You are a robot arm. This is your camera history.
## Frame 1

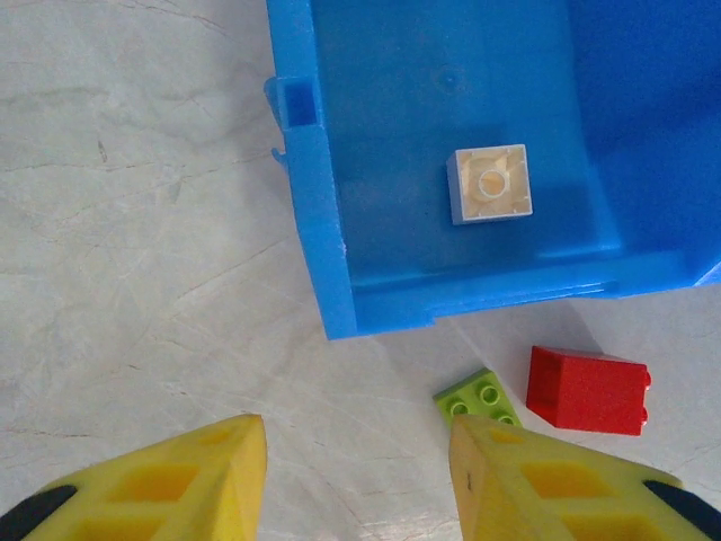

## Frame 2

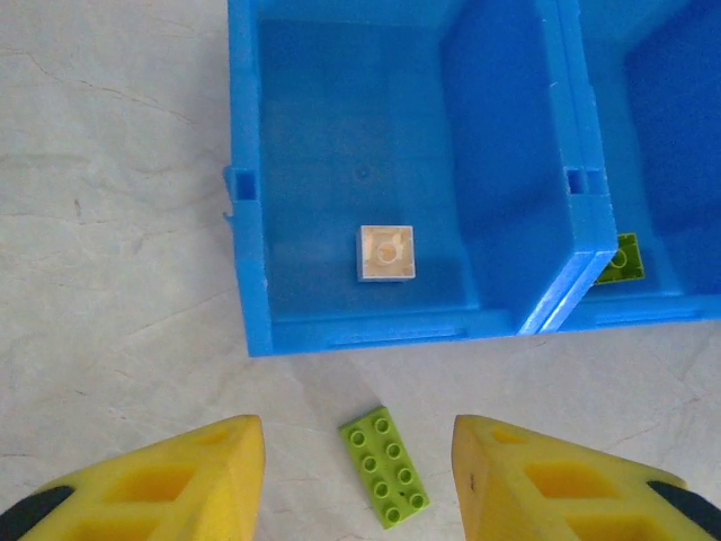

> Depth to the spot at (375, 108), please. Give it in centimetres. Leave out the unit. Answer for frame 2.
30.4
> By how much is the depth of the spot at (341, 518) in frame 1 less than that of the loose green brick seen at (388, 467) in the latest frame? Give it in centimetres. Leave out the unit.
4.2
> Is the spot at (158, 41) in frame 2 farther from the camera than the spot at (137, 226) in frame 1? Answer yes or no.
Yes
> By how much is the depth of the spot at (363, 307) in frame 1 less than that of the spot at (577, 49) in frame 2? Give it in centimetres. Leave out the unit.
4.5
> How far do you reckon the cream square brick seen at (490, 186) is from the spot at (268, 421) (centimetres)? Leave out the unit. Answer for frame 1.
15.3
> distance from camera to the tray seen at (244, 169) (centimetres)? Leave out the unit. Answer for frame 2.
16.9
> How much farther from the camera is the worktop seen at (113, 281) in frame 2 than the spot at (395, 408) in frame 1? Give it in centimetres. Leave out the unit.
3.9
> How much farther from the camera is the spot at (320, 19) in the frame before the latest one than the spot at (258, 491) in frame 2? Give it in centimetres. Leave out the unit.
13.2
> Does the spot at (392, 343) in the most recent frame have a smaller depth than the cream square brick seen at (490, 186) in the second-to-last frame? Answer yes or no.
No
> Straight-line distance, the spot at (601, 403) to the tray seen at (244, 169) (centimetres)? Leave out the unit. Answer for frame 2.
28.1
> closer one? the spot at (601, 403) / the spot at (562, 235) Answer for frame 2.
spot at (562, 235)
